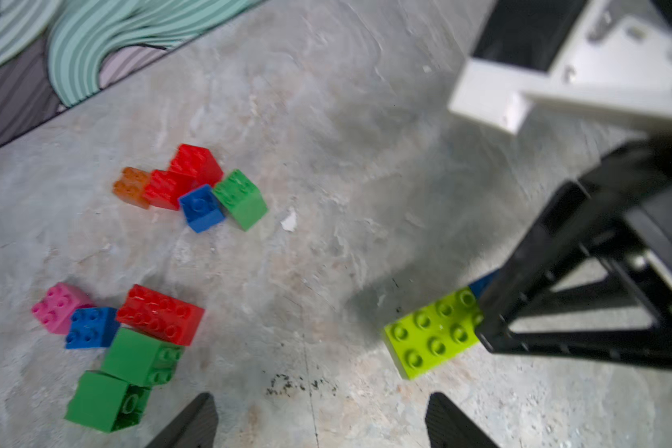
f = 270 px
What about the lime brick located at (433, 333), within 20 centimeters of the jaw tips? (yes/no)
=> Yes
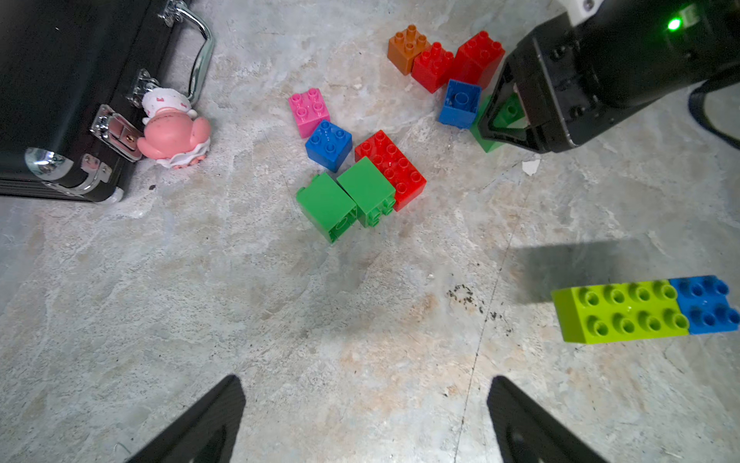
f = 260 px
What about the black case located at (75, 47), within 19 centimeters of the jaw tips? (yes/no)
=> No
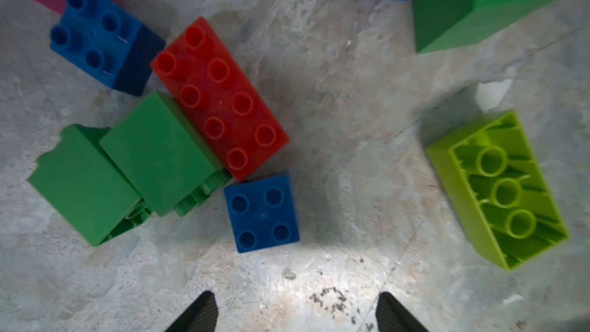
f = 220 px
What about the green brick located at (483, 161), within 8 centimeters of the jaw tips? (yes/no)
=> No
